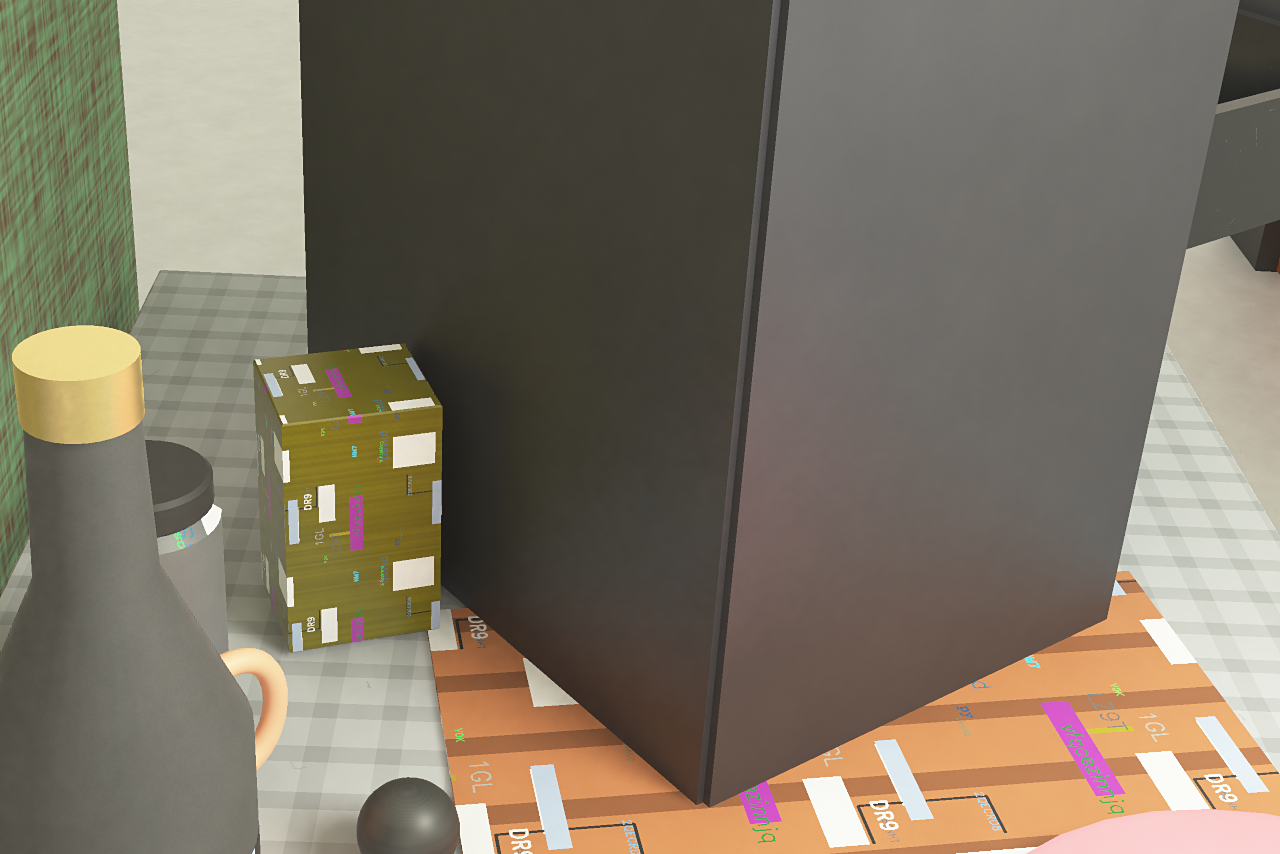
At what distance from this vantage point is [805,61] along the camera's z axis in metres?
0.639

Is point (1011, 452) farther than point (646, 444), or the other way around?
point (1011, 452)

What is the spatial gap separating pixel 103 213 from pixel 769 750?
57.0 cm

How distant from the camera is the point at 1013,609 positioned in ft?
2.849

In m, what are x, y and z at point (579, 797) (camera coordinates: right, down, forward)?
(-0.025, 0.153, 0.786)

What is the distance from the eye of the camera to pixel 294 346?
113.5 centimetres

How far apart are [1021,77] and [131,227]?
2.238ft

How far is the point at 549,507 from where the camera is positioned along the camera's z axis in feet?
2.686

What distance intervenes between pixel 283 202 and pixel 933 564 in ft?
7.792

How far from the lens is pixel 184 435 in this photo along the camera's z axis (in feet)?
3.392

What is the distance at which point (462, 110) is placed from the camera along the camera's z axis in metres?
0.793

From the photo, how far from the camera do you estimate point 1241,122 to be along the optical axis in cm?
84.4

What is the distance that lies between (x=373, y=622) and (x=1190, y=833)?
36.5cm

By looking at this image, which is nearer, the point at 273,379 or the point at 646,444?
the point at 646,444

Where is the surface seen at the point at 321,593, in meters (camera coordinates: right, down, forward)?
(-0.142, 0.074, 0.852)

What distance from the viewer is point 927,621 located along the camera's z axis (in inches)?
32.61

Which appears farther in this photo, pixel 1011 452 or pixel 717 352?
pixel 1011 452
